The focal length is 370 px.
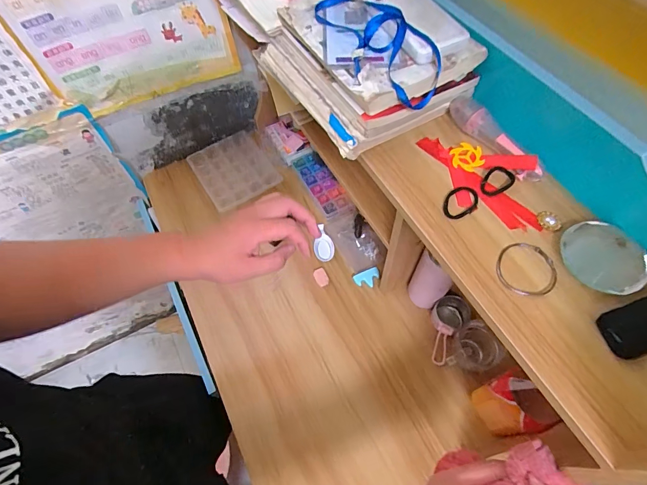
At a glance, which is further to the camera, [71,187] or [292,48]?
[71,187]

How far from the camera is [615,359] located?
1.045ft

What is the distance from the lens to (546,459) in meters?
0.352

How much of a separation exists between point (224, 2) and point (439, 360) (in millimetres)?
728

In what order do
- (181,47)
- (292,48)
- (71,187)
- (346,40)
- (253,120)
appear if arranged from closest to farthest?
(346,40)
(292,48)
(181,47)
(71,187)
(253,120)

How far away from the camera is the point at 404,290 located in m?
0.739

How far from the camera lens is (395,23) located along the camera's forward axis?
1.410ft

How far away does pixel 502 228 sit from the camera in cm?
38.8

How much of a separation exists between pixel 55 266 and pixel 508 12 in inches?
26.42

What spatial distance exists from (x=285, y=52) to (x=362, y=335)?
0.526 meters

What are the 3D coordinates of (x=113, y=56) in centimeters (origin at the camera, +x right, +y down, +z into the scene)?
(-39.5, -35.0, 68.9)

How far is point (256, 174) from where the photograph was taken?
92.3 cm

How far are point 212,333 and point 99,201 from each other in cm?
44.7

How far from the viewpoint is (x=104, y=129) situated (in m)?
0.792

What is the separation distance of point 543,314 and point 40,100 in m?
0.874

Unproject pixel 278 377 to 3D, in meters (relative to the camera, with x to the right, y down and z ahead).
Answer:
(-0.090, 0.269, 0.729)

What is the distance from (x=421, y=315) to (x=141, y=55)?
749 mm

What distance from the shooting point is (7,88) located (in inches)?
25.34

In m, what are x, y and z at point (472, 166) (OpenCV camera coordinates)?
(0.175, -0.090, 0.431)

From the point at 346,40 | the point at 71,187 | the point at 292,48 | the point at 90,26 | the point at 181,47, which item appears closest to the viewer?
the point at 346,40

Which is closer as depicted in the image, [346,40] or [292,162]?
[346,40]

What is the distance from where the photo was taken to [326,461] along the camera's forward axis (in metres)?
0.630

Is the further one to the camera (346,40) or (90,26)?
(90,26)
